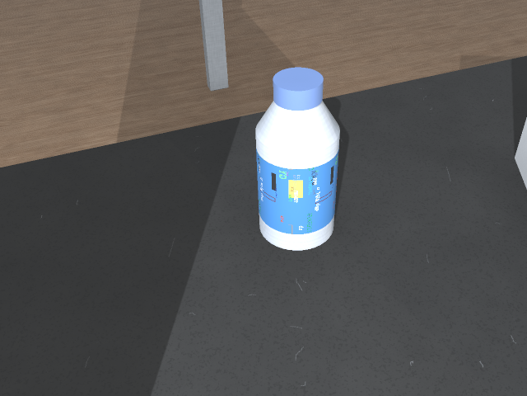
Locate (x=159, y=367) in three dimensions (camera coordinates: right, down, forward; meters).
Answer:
(-0.059, 0.096, 0.325)

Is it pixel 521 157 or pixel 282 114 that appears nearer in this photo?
pixel 282 114

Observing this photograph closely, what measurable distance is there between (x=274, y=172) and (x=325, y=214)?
50 millimetres

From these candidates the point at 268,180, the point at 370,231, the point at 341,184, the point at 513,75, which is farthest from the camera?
the point at 513,75

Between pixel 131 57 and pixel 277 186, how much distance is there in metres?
1.983

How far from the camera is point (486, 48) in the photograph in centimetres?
217.9

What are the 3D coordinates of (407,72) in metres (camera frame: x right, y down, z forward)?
(0.511, -0.447, 2.047)

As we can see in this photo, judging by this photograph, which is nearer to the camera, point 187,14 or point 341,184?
point 341,184

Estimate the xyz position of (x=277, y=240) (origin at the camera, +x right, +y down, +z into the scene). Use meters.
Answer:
(0.010, 0.029, 0.395)

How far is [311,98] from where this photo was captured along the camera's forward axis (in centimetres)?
33.6

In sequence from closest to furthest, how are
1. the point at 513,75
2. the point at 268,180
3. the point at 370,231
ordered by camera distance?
the point at 268,180 → the point at 370,231 → the point at 513,75

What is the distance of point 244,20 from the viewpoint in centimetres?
245.5

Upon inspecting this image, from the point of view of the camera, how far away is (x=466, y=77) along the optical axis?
58.0 centimetres

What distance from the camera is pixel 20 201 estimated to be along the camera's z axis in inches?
17.54

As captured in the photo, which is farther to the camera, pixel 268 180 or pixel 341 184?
pixel 341 184

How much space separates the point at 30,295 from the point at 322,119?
21.7 centimetres

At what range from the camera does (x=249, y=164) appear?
47.5 centimetres

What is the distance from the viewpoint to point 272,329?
0.344m

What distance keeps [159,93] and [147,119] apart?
16.7 centimetres

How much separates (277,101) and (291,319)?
132 millimetres

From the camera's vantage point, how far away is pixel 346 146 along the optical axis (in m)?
0.491

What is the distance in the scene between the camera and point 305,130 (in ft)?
1.124

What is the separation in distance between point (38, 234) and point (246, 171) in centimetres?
16.5
